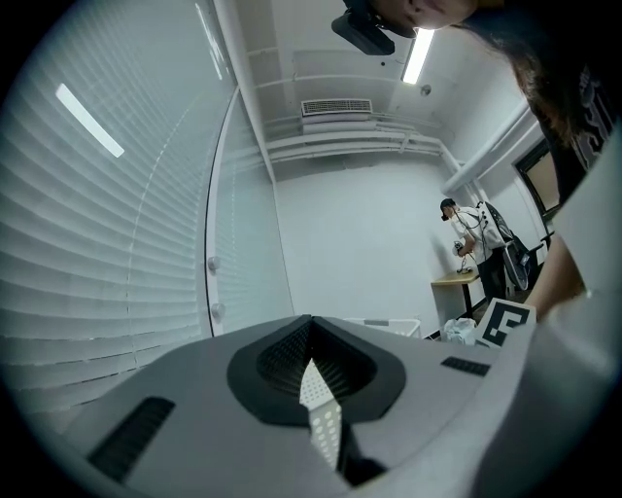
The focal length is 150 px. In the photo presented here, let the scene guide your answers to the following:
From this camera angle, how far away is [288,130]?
173.3 cm

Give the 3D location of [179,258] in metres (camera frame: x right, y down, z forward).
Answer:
(-0.251, 0.023, 0.224)

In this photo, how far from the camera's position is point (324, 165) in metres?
2.044

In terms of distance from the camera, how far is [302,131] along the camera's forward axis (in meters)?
1.542

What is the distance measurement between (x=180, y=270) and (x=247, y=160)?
0.806 m

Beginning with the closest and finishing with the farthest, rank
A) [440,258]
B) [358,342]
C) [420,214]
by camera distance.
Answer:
[358,342]
[440,258]
[420,214]

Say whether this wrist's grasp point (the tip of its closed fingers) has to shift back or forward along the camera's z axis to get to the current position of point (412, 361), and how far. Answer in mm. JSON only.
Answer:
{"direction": "back", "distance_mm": 67}

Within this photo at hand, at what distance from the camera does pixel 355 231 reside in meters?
1.610

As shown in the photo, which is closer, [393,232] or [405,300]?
[405,300]

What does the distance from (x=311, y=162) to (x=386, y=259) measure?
173.0 centimetres

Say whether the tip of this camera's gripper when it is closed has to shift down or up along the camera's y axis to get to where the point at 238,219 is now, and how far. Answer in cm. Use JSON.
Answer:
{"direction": "up", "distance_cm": 16.2}

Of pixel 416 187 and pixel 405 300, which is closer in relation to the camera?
pixel 405 300

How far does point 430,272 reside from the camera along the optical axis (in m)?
1.468

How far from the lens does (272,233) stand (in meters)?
1.161

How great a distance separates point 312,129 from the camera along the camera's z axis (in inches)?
59.45

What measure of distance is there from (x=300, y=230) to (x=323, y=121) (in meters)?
1.371

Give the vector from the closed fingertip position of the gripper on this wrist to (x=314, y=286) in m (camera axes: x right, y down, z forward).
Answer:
(0.026, 0.335, 1.280)

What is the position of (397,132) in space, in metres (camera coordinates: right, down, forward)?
(1.254, -1.641, 1.612)

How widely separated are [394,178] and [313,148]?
50.78 inches

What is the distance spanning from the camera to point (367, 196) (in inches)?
70.88

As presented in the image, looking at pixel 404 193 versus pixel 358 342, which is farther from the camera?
pixel 404 193

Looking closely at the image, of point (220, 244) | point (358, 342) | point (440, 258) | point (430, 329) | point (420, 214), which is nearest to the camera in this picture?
point (358, 342)

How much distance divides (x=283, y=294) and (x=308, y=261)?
1.604ft

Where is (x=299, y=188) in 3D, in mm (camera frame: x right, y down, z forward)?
(-146, -772, 1859)

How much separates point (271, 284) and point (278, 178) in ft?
5.371

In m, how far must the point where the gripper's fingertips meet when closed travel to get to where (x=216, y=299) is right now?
0.276

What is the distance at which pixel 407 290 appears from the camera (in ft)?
4.605
